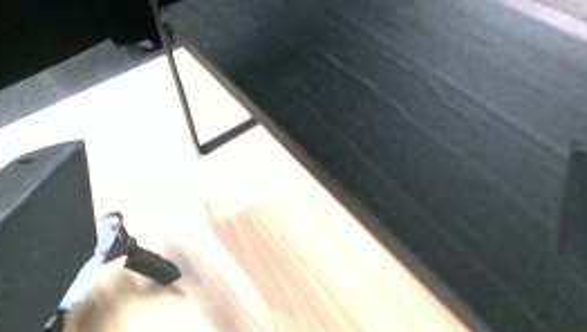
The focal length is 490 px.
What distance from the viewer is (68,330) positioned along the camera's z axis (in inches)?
13.94

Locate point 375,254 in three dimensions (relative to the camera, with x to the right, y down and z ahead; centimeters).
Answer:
(6.1, 6.6, 37.3)

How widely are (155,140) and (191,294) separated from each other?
0.168 meters

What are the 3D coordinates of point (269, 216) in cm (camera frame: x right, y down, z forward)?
(-2.0, 4.0, 40.2)

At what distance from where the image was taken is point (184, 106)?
429 mm

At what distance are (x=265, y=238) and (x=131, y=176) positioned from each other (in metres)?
0.145

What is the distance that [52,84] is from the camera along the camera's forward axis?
1410 millimetres

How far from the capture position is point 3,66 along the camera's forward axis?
135.0 centimetres

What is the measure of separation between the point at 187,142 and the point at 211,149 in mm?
28

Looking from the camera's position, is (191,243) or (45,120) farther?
(45,120)

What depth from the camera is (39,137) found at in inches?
18.92

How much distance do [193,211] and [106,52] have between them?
123.8cm

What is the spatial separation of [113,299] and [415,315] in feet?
0.717

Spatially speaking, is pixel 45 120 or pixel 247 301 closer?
pixel 247 301

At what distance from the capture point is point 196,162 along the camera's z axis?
446mm

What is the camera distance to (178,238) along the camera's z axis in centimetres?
39.6

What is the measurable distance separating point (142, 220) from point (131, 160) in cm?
7.2

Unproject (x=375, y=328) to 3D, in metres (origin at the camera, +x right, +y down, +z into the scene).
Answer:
(0.055, 0.109, 0.339)

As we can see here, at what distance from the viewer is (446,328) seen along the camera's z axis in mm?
336

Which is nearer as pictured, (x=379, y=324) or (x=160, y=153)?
(x=379, y=324)

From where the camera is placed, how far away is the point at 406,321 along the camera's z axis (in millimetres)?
340
